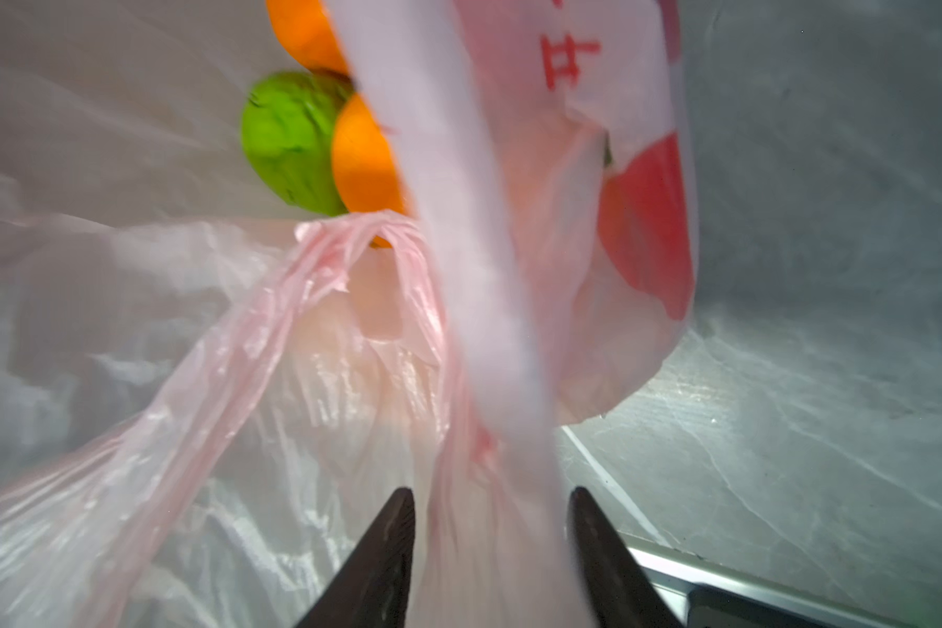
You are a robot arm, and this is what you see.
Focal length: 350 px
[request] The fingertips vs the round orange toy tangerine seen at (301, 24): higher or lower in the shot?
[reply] Lower
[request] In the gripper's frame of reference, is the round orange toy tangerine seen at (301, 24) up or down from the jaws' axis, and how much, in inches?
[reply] Up: 4.7 in
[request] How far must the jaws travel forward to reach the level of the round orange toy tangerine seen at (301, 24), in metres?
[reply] 0.127 m
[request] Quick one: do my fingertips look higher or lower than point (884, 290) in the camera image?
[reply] Lower
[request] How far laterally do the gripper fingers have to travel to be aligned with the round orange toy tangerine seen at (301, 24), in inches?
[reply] Left: 3.1 in
